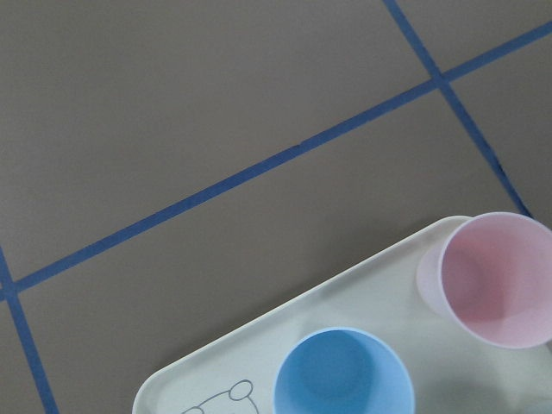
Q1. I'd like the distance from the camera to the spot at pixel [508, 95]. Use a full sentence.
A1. The distance from the camera to the spot at pixel [508, 95] comes out to 333 mm.

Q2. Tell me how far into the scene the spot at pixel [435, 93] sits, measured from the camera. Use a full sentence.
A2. The spot at pixel [435, 93] has a depth from the camera of 337 mm.

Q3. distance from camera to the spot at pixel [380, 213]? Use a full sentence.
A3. The distance from the camera to the spot at pixel [380, 213] comes out to 321 mm.

